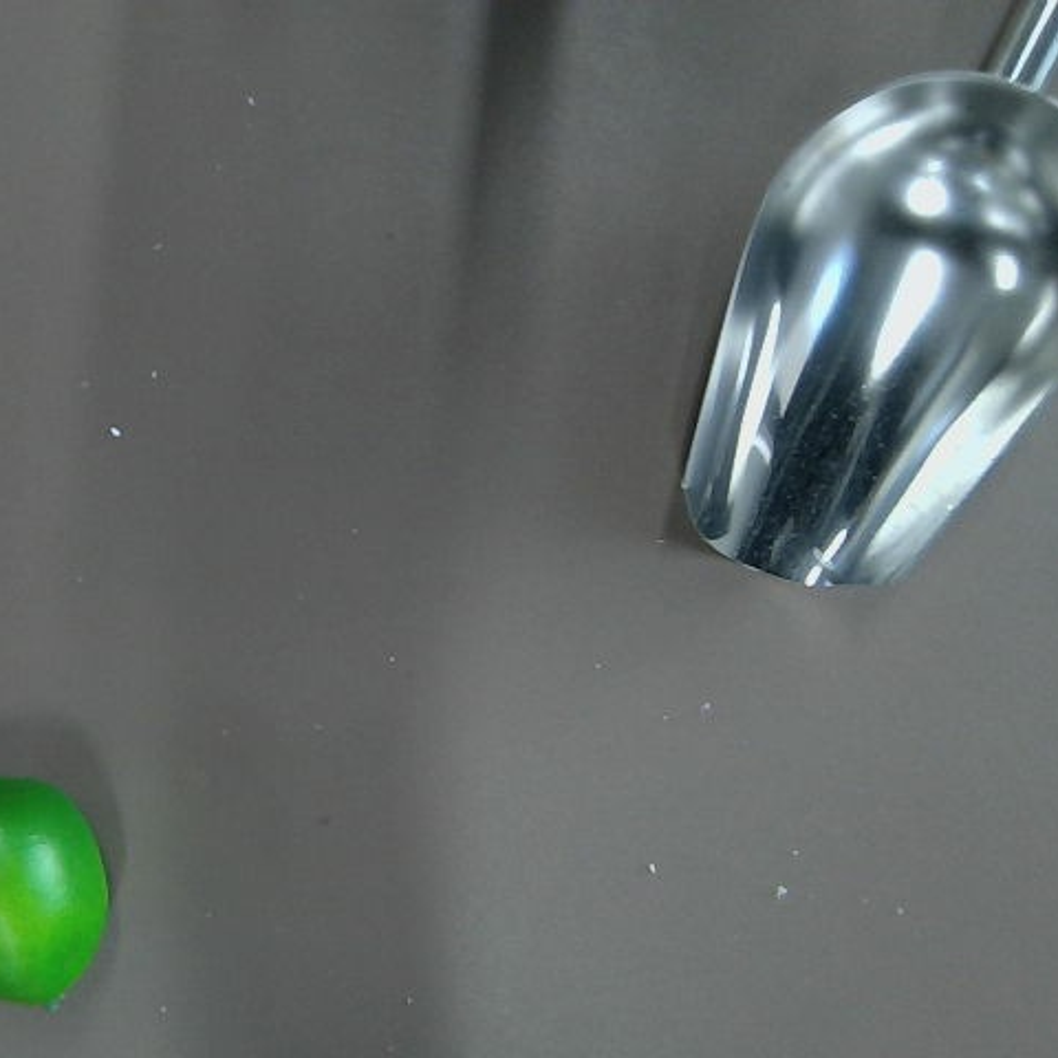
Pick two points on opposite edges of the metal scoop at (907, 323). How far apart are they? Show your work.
True size ≈ 14.5 cm
Edge pixels: (833, 582), (979, 74)
Size in the image = √((979 − 833)² + (582 − 74)²) = 529 px
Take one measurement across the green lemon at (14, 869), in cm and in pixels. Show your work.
True size ≈ 6.4 cm
Edge pixels: (2, 998), (24, 779)
Size in the image = √((24 − 2)² + (998 − 779)²) = 220 px
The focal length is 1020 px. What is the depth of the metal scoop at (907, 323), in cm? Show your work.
Distance from the camera = focal length × true size ÷ size in the image = 1020 × 14.5 ÷ 529 = 28.0 cm
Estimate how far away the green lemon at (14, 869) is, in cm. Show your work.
Distance from the camera = focal length × true size ÷ size in the image = 1020 × 6.4 ÷ 220 = 29.7 cm
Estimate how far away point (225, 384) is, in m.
0.337
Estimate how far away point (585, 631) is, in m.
0.328
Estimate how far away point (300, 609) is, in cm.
33.6
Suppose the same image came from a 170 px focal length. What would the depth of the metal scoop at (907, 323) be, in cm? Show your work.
Distance from the camera = focal length × true size ÷ size in the image = 170 × 14.5 ÷ 529 = 4.7 cm
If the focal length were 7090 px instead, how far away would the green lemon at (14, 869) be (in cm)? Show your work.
Distance from the camera = focal length × true size ÷ size in the image = 7090 × 6.4 ÷ 220 = 206.3 cm
